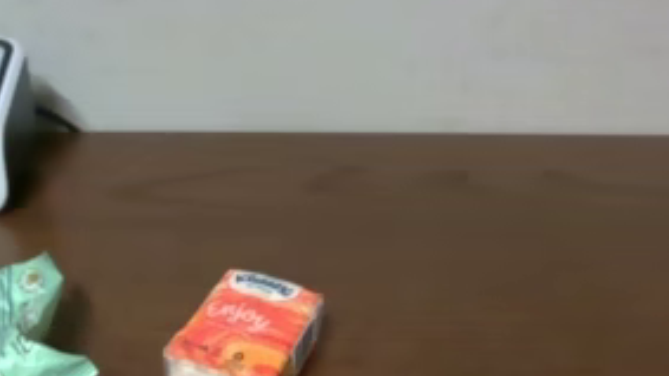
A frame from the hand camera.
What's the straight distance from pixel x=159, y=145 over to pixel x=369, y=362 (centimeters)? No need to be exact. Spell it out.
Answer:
Twenty-nine centimetres
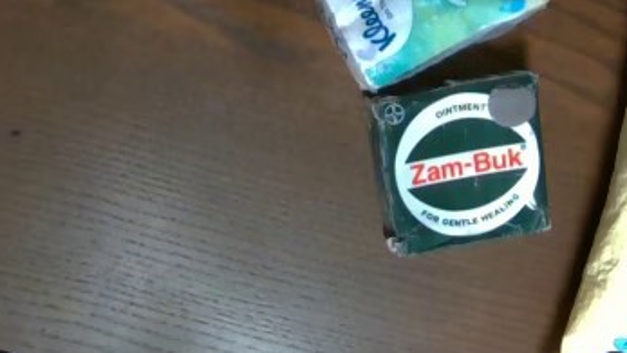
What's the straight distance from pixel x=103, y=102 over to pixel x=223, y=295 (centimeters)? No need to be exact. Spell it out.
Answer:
Ten centimetres
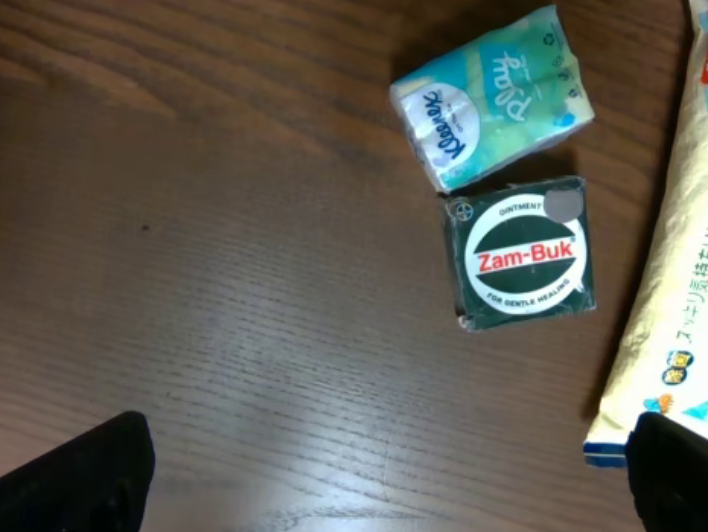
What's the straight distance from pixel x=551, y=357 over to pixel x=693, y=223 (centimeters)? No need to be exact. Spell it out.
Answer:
Nine centimetres
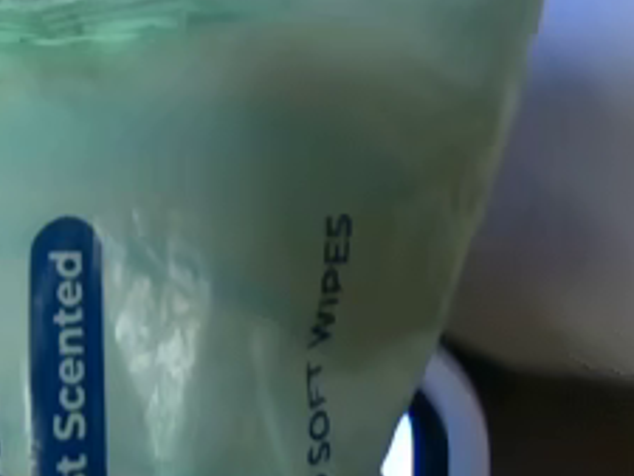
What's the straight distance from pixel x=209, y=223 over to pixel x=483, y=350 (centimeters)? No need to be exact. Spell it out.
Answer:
Twenty-one centimetres
